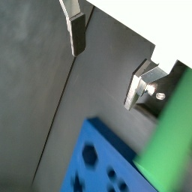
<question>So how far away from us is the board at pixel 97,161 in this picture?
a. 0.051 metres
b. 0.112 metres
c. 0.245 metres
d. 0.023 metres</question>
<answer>c.</answer>
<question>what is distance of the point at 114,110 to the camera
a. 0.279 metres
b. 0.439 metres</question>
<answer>a.</answer>
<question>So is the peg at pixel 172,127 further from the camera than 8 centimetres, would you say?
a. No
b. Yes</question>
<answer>b.</answer>
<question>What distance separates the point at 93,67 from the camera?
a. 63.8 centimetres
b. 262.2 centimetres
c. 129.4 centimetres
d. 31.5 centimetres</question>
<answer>d.</answer>
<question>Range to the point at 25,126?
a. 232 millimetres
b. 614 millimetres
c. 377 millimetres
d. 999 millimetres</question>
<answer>c.</answer>
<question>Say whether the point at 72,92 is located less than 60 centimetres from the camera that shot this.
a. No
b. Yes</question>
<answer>b.</answer>
